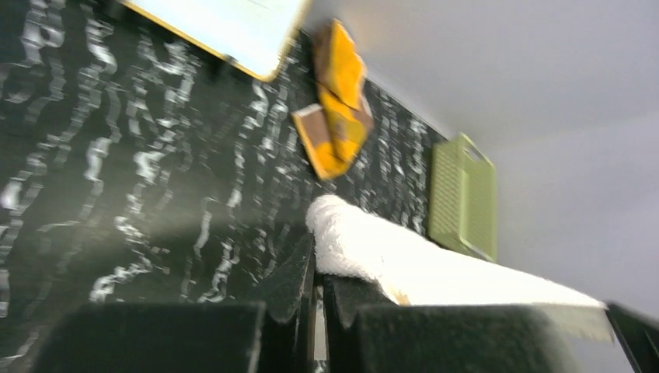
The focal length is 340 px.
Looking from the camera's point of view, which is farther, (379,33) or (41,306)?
(379,33)

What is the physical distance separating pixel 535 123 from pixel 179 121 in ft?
2.858

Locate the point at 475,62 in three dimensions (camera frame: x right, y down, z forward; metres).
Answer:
(0.323, -0.269, 0.705)

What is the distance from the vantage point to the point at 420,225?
2.676 feet

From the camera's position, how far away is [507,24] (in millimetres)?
604

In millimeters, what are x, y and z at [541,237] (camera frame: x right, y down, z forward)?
(568, 124, 868)

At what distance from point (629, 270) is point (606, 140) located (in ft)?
1.050

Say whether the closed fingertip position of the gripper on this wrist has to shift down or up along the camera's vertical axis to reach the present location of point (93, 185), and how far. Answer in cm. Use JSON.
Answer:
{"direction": "up", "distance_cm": 2.4}

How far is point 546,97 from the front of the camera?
778mm

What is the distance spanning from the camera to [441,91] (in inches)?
31.81

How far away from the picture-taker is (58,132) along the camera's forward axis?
0.356 meters

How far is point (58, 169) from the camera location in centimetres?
35.1

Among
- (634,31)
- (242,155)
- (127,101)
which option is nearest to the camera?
(127,101)

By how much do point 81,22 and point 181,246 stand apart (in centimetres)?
28.9

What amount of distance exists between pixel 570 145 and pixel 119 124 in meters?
1.026

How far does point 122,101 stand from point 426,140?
28.21 inches

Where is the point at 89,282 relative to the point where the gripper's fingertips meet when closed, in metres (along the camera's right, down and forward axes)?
(-0.248, 0.081, 0.206)

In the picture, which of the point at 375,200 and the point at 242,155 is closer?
the point at 242,155

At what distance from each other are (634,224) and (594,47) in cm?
41.1

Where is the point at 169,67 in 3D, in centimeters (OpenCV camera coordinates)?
(-20.8, -16.5, 44.9)

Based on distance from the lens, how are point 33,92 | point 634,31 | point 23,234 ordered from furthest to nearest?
1. point 634,31
2. point 33,92
3. point 23,234

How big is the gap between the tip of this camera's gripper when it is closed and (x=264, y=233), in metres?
0.378

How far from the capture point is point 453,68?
73.0 cm

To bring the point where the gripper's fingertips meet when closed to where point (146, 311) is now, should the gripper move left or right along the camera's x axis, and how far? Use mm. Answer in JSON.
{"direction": "left", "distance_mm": 16}

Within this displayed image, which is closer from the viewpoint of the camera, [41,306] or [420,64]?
[41,306]

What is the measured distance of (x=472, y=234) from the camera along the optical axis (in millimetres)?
956

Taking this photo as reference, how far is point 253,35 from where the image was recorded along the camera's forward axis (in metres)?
0.487
